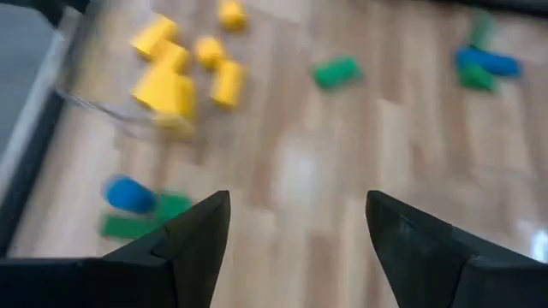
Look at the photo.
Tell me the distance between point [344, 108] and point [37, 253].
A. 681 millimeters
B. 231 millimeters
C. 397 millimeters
C.
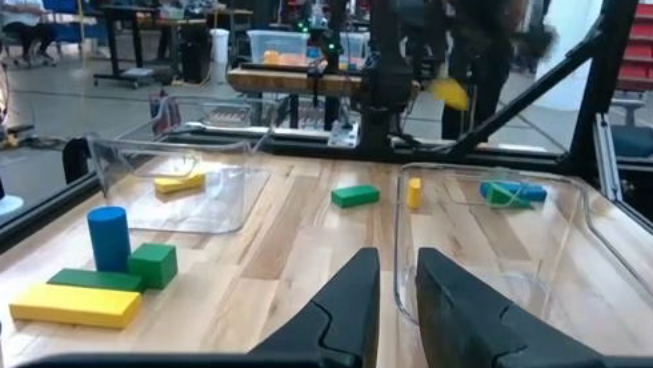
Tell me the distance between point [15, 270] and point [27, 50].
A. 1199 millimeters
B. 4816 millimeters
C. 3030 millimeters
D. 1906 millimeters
B.
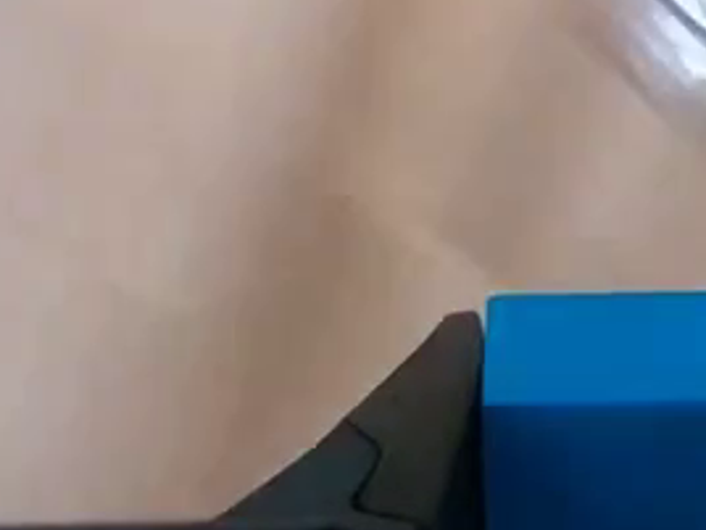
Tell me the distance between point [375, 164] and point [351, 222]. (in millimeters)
18 millimeters.
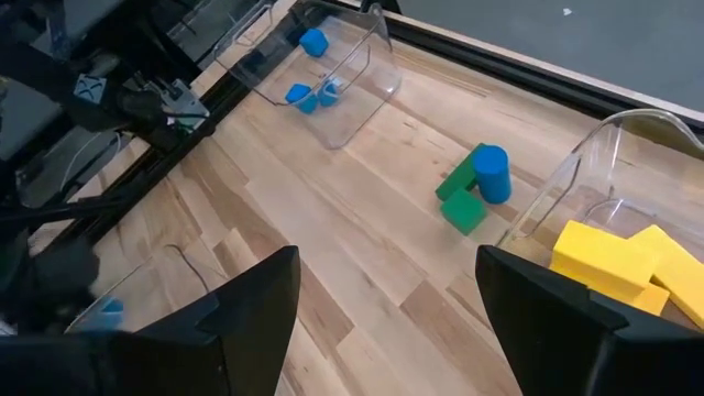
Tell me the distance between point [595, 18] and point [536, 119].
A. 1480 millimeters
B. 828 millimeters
A.
